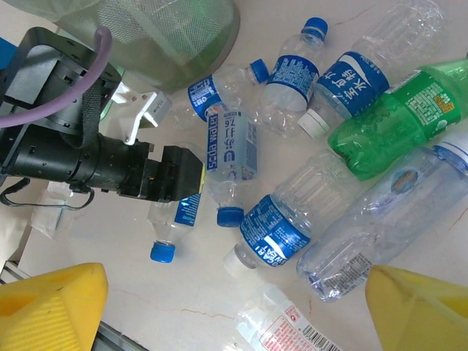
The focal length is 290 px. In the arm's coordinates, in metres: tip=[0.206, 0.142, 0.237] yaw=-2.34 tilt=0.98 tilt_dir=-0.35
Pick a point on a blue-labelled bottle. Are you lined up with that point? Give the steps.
Blue-labelled bottle: pixel (420, 189)
Going straight down, the gripper lands at: (351, 287)
Gap right in the picture ≈ 0.066 m
Gap up in the picture ≈ 0.073 m
Picture right, in the arm's axes = (cos(yaw), sin(yaw)) = (cos(-2.34), sin(-2.34)) = (-0.696, -0.718)
Picture up, in the arm's axes = (-sin(yaw), cos(yaw)) = (0.718, -0.696)
Move = gap right * picture right + gap up * picture up = 0.066 * (-0.696, -0.718) + 0.073 * (0.718, -0.696) = (0.006, -0.098) m
Goal = tip + move = (0.206, 0.142) + (0.006, -0.098) = (0.212, 0.044) m
Length of the move = sqrt(0.006^2 + (-0.098)^2) = 0.098 m
Lined up (within 0.02 m)? 0.098 >= 0.02, so no
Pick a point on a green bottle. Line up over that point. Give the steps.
Green bottle: pixel (418, 109)
Going straight down, the gripper lands at: (351, 287)
Gap right in the picture ≈ 0.078 m
Gap up in the picture ≈ 0.138 m
Picture right, in the arm's axes = (cos(yaw), sin(yaw)) = (cos(-2.34), sin(-2.34)) = (-0.696, -0.718)
Picture up, in the arm's axes = (-sin(yaw), cos(yaw)) = (0.718, -0.696)
Move = gap right * picture right + gap up * picture up = 0.078 * (-0.696, -0.718) + 0.138 * (0.718, -0.696) = (0.045, -0.152) m
Goal = tip + move = (0.206, 0.142) + (0.045, -0.152) = (0.251, -0.010) m
Length of the move = sqrt(0.045^2 + (-0.152)^2) = 0.159 m
Lined up before the move (within 0.02 m)? 0.159 >= 0.02, so no
